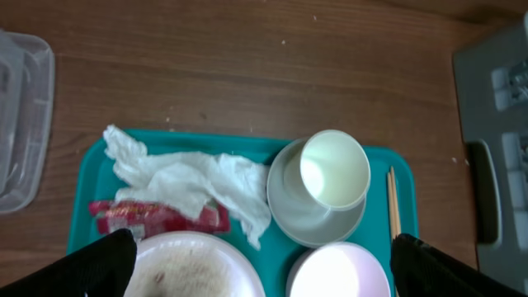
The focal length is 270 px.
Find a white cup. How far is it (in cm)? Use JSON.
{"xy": [327, 172], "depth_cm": 26.1}
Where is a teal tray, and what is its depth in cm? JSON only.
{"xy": [272, 260], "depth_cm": 31.8}
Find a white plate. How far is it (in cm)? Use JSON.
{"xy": [180, 255], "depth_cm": 29.1}
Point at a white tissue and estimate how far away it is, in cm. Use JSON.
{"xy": [178, 178], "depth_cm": 27.5}
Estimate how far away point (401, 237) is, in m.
0.092
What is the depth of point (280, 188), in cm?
28.8
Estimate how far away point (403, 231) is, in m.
0.361
